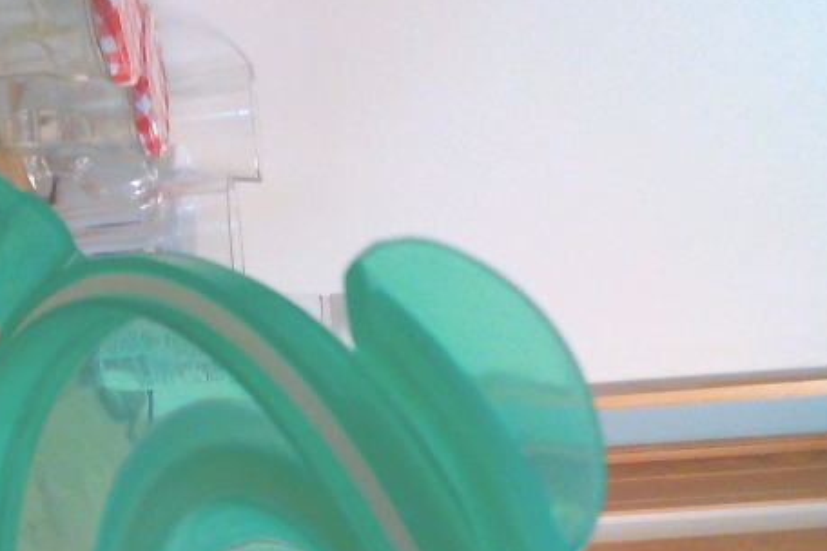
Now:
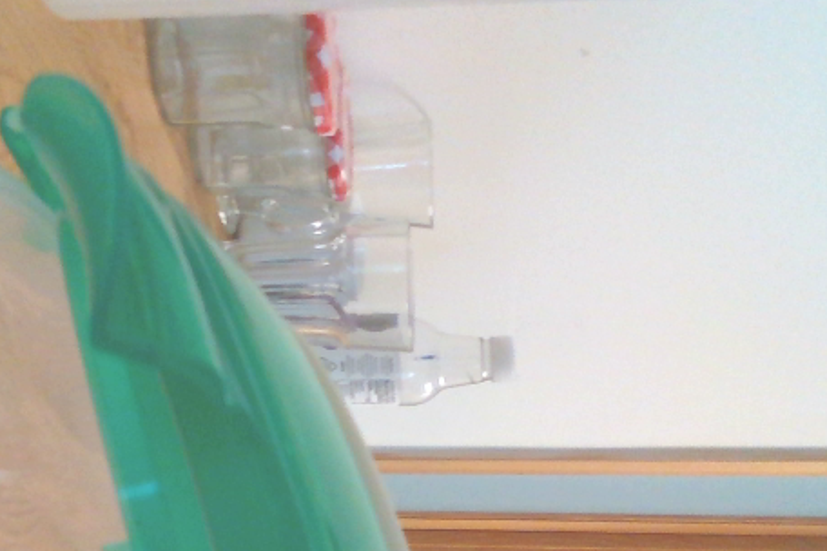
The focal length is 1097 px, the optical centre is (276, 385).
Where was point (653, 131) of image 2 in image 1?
[482, 66]
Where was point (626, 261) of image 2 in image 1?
[467, 203]
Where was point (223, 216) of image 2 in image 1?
[33, 180]
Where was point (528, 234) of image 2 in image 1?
[366, 180]
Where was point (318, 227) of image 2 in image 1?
[137, 186]
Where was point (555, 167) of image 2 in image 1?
[387, 109]
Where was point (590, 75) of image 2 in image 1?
[413, 8]
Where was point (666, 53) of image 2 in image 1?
out of view
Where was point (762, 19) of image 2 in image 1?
out of view
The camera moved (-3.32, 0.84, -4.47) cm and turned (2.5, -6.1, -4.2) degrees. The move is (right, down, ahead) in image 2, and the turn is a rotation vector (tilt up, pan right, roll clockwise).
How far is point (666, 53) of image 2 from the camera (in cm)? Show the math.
In image 1: out of view, so can't triangulate
Estimated depth ≈ 74.6 cm
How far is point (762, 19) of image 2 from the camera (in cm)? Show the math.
In image 1: out of view, so can't triangulate
Estimated depth ≈ 72.0 cm
